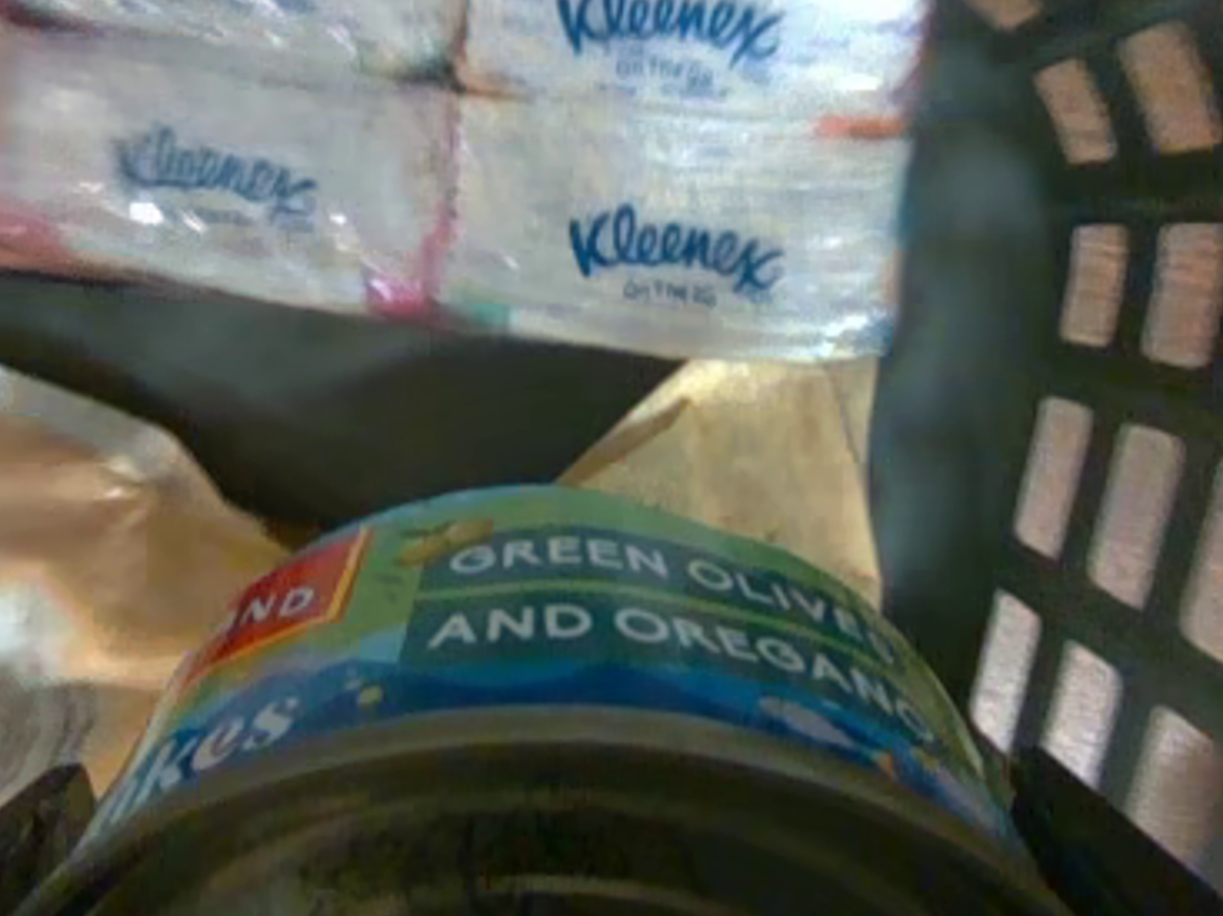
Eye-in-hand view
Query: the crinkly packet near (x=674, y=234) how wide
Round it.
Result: 3 cm
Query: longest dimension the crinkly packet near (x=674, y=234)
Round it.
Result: 5 cm
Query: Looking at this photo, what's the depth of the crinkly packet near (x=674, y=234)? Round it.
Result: 13 cm
